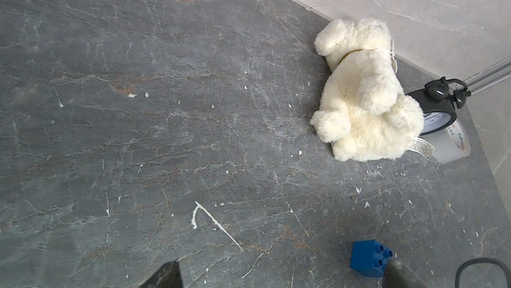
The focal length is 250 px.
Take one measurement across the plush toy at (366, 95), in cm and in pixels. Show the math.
Real size ≈ 21.2 cm
Opposite edges: (364, 18), (368, 159)
Size in the image = sqrt((368 - 364)^2 + (159 - 18)^2) = 141 px
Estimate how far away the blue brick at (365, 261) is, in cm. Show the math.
Real size ≈ 4.4 cm
Opposite edges: (360, 273), (377, 241)
Size in the image = sqrt((377 - 360)^2 + (273 - 241)^2) = 36 px
Distance from the camera = focal length * real size / size in the image = 250 * 4.4 / 36 = 30.6 cm
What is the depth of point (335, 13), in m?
0.55
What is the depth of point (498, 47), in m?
0.67
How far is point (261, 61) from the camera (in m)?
0.39
